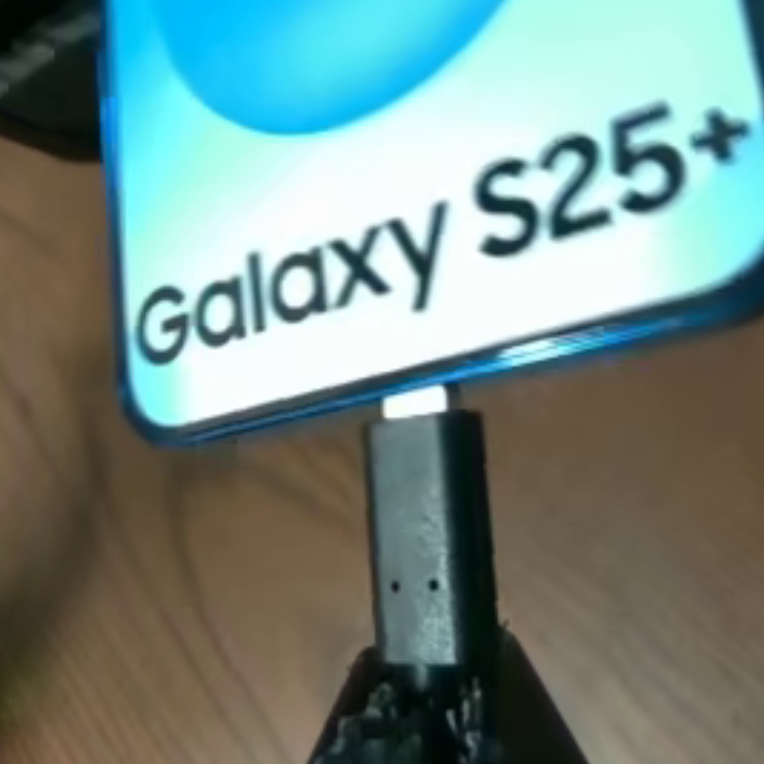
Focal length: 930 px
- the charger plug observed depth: 8.6 cm.
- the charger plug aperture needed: 1.2 cm.
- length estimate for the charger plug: 2.5 cm.
